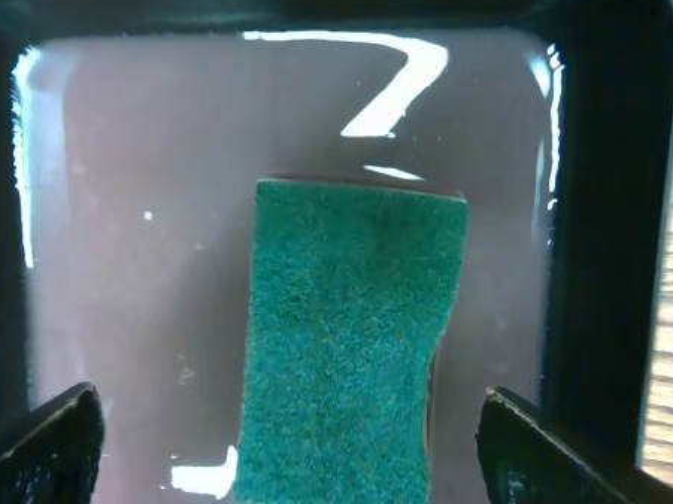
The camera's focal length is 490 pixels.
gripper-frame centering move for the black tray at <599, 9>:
0.074 m to the right / 0.072 m up
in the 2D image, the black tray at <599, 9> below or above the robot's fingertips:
above
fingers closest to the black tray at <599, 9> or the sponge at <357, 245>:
the sponge
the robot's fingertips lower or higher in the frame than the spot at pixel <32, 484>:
higher
